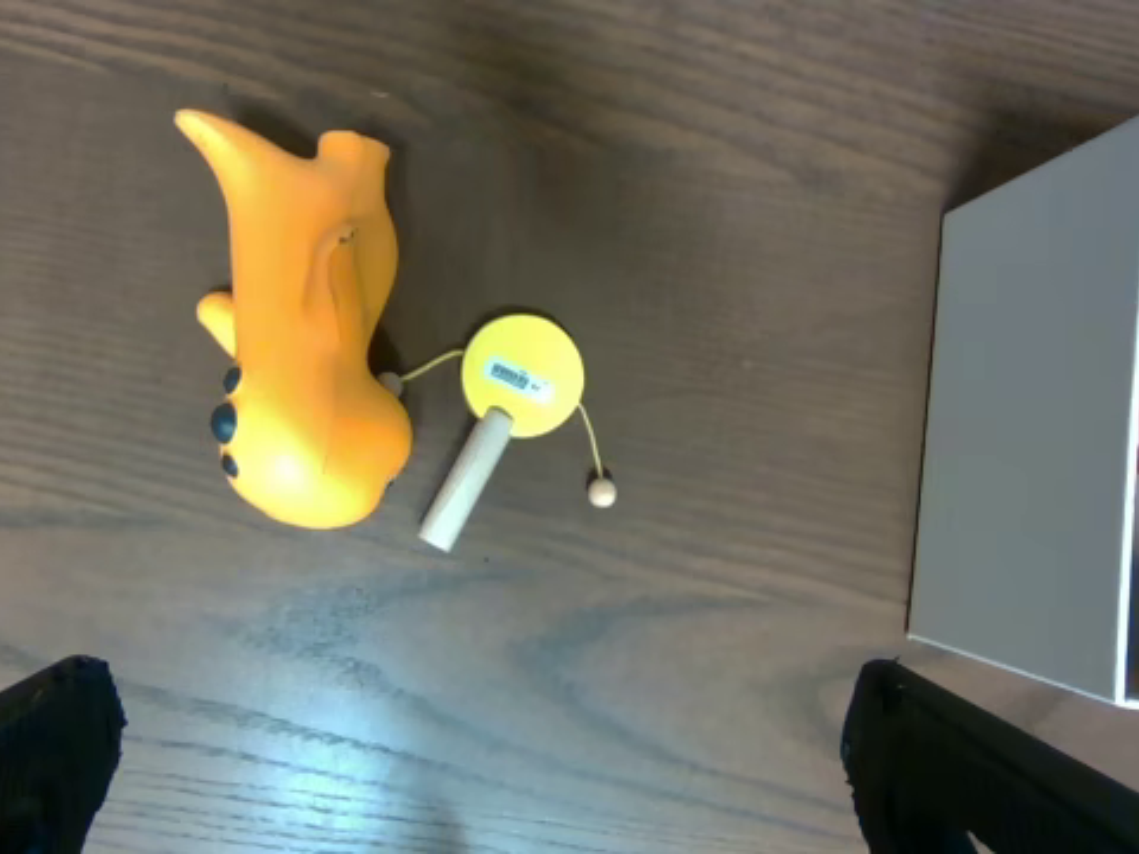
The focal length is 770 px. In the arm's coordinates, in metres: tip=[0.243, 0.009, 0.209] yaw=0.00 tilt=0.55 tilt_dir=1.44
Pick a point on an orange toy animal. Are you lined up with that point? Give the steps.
Orange toy animal: at (309, 423)
Spot straight below the gripper: (426, 560)
Error right in the picture: about -0.040 m
Error up in the picture: about 0.049 m
Picture right, in the arm's axes = (cos(yaw), sin(yaw)) = (cos(0.00), sin(0.00)) = (1.000, 0.000)
Picture up, in the arm's axes = (-sin(yaw), cos(yaw)) = (0.000, 1.000)
Move = error right * picture right + error up * picture up = -0.040 * (1.000, 0.000) + 0.049 * (0.000, 1.000) = (-0.040, 0.049) m
New position = tip + move = (0.243, 0.009) + (-0.040, 0.049) = (0.203, 0.058) m
Distance to move = sqrt((-0.040)^2 + 0.049^2) = 0.063 m
Lined up (within 0.02 m)? 0.063 >= 0.02, so no
